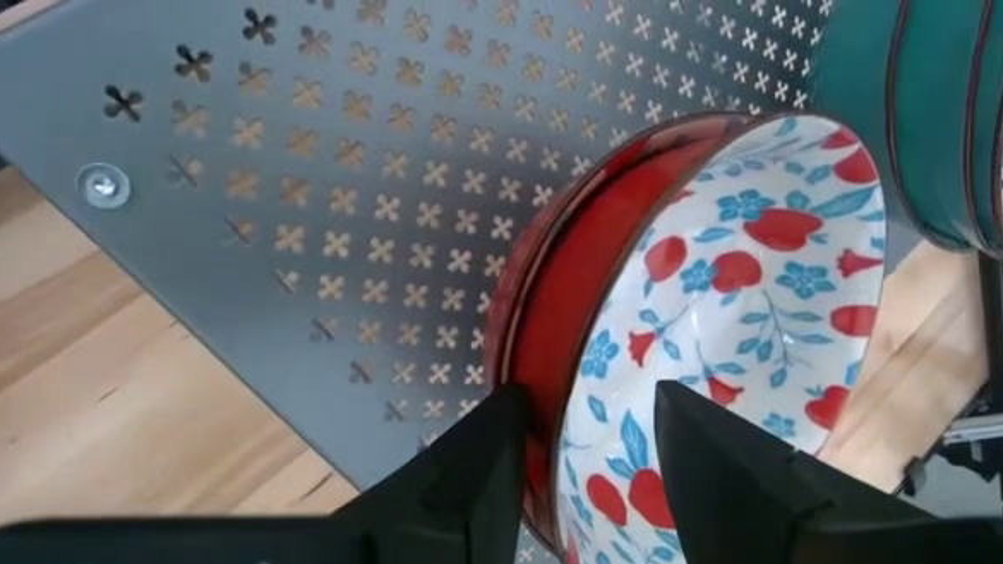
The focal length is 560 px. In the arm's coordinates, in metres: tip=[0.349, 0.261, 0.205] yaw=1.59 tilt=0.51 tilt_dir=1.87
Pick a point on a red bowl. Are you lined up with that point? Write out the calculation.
Red bowl: at (552, 285)
Going straight down, the gripper lands at: (476, 337)
Offset right in the picture ≈ -0.009 m (measured parallel to the ground, though from here the point appears right of the landing spot)
Offset up in the picture ≈ 0.025 m
Picture right, in the arm's axes = (cos(yaw), sin(yaw)) = (cos(1.59), sin(1.59)) = (-0.019, 1.000)
Picture up, in the arm's axes = (-sin(yaw), cos(yaw)) = (-1.000, -0.019)
Move = offset right × picture right + offset up × picture up = -0.009 × (-0.019, 1.000) + 0.025 × (-1.000, -0.019) = (-0.025, -0.009) m
New position = tip + move = (0.349, 0.261) + (-0.025, -0.009) = (0.324, 0.252) m
Distance to move = √((-0.025)² + (-0.009)²) = 0.027 m
Lined up (within 0.02 m)? 0.027 ≥ 0.02, so no
